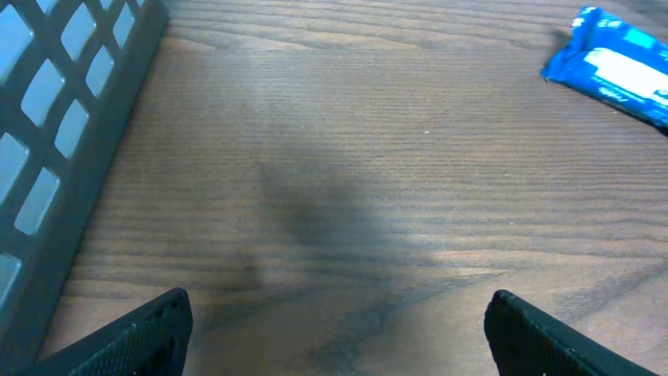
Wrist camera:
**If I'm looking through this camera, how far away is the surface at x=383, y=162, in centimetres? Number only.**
21.7

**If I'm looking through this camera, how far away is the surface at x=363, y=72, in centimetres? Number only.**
25.4

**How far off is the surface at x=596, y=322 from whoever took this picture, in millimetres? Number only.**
180

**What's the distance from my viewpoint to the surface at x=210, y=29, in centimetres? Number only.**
26.4

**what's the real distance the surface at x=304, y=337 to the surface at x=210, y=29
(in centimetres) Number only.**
23.5

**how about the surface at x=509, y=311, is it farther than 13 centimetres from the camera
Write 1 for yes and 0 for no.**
0

